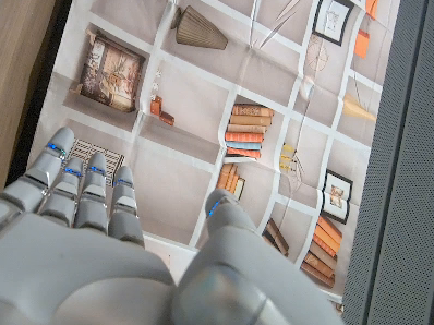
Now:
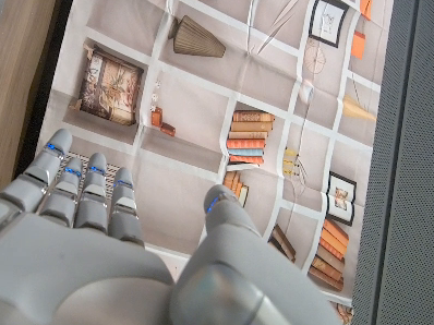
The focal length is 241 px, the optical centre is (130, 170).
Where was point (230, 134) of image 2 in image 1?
[229, 127]
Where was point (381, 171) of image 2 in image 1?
[380, 171]
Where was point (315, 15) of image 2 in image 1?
[320, 12]
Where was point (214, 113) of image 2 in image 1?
[213, 105]
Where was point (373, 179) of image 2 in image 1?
[371, 179]
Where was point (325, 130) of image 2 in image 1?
[324, 128]
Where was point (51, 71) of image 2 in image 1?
[53, 54]
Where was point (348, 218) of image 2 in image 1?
[342, 216]
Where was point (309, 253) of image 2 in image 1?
[302, 249]
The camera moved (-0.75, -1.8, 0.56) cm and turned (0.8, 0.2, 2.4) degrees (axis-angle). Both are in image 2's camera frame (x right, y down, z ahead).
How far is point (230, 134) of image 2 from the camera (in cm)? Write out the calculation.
Same point in image 1: (229, 127)
Lens distortion: small
Without the rotation = (229, 127) rotated by (-0.8, -0.2, -2.4) degrees = (226, 126)
Shift in y = 126 − 134 = -8 px, too small to triangulate
Depth by eye ≈ 56.6 cm
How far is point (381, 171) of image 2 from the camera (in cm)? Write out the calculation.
Same point in image 1: (380, 171)
Lens distortion: small
Without the rotation = (380, 171) rotated by (-0.8, -0.2, -2.4) degrees = (378, 164)
Shift in y = 164 − 171 = -7 px, too small to triangulate
Depth by eye ≈ 114.2 cm
